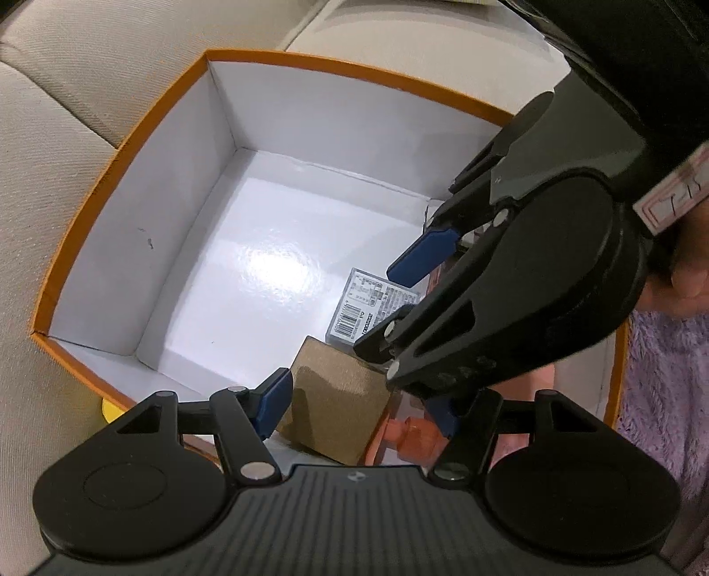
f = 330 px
Q1. please estimate depth for the spot at pixel (253, 386)
A1. about 216mm

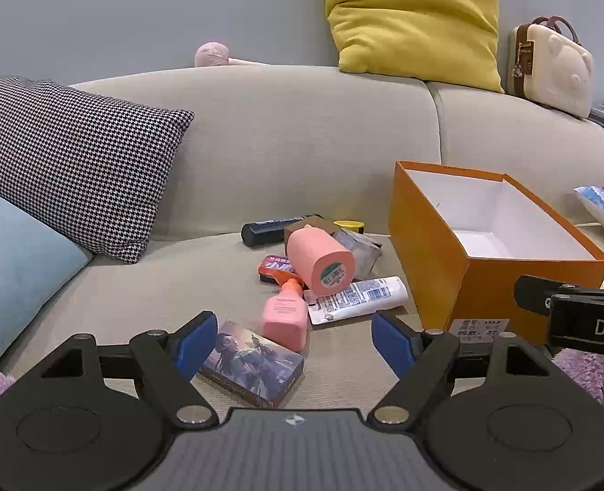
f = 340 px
Q2. please estimate depth for the spot at pixel (138, 78)
A2. about 513mm

